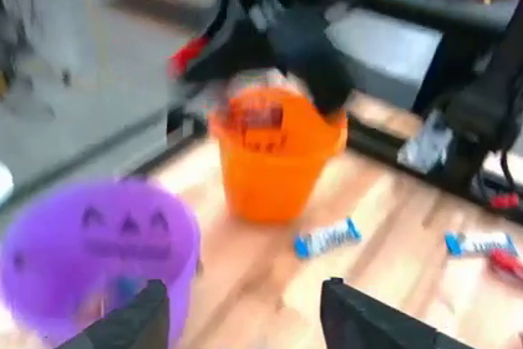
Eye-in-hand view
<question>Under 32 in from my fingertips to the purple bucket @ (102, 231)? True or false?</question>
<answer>True</answer>
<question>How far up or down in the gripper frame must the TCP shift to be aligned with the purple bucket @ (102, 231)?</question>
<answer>Down 4.0 in</answer>
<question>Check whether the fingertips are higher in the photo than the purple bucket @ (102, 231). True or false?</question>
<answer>False</answer>
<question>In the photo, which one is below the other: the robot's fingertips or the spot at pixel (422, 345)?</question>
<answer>The spot at pixel (422, 345)</answer>
